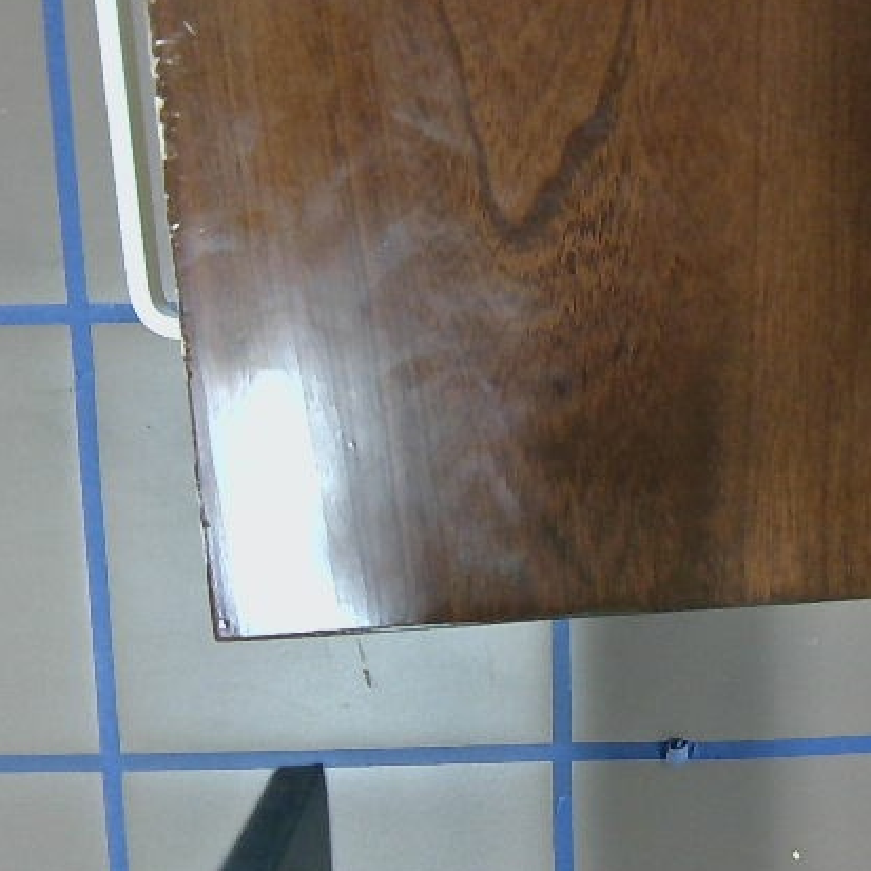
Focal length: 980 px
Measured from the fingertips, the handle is 25.3 cm away.
